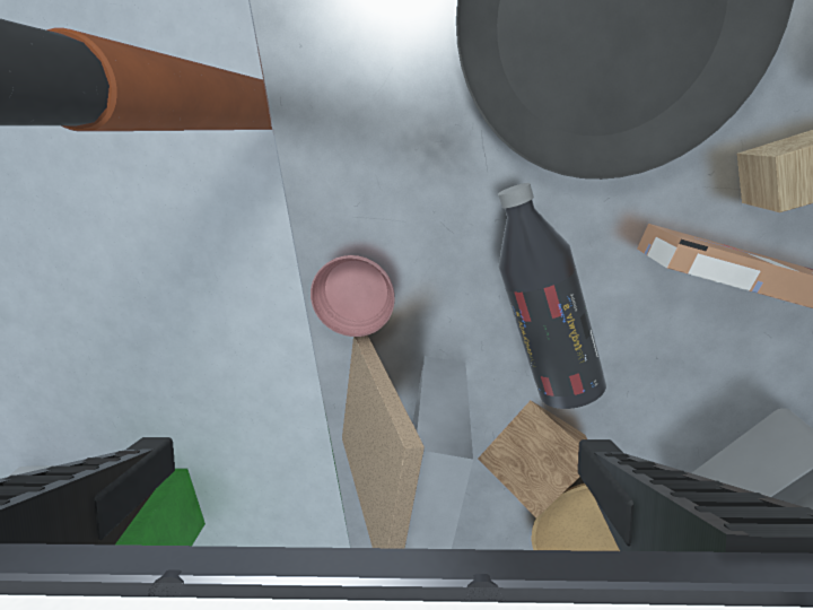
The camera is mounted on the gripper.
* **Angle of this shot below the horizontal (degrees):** 69°
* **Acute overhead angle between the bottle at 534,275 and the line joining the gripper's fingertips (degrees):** 70°
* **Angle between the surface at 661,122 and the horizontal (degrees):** 28°
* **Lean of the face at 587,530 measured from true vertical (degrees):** 90°
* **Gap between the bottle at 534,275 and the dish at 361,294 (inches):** 4 inches
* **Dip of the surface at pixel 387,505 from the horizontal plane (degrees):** 68°
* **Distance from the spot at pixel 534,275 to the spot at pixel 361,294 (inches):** 7 inches
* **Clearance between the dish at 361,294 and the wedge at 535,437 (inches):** 8 inches
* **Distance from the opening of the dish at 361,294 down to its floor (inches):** 1 inch
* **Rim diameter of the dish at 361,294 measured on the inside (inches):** 3 inches
